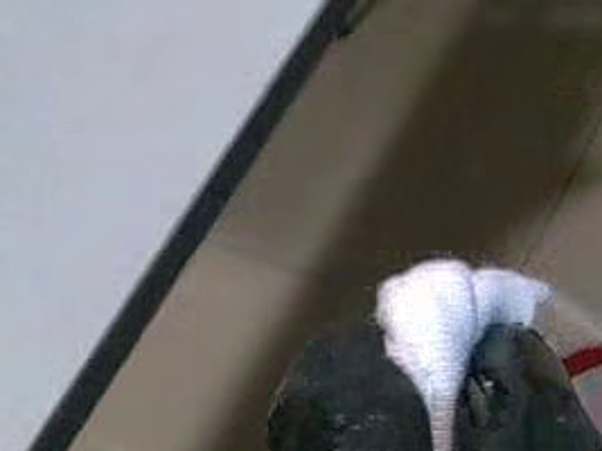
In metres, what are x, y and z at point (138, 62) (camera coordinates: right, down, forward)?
(-0.074, -0.073, 0.428)

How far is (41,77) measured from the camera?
46.2 cm

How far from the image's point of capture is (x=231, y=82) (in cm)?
38.6

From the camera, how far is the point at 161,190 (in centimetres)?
36.7

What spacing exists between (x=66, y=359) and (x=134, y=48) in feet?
0.54

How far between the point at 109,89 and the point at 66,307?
0.392ft

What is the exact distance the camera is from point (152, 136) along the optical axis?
0.39m

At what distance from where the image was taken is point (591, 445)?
0.228ft

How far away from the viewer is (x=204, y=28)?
1.372 feet

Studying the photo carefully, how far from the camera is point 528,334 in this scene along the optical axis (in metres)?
0.09

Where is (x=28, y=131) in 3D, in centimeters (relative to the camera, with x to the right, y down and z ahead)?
(-12.7, -4.2, 43.8)

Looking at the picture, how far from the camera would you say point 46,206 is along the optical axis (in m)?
0.40

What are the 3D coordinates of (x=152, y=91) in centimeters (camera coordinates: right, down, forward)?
(-6.5, -5.7, 40.9)

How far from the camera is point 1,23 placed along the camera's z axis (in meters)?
0.52
